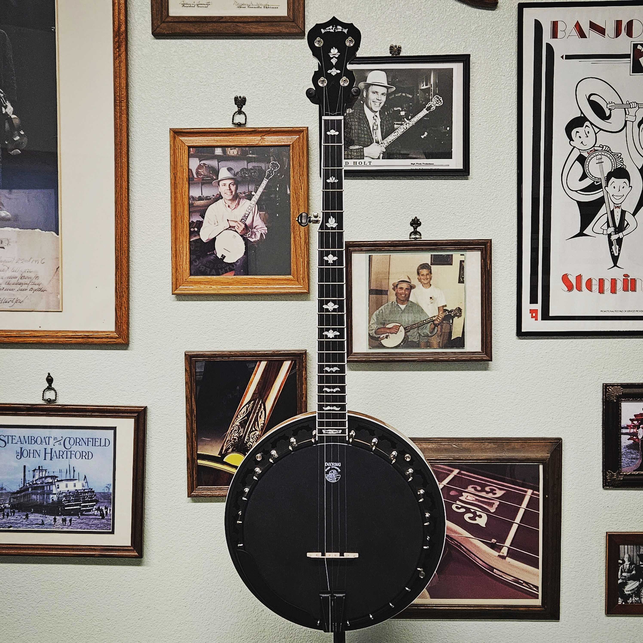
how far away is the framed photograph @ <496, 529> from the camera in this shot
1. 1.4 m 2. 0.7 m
1.

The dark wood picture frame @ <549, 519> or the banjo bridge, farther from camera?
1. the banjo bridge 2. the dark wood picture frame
2.

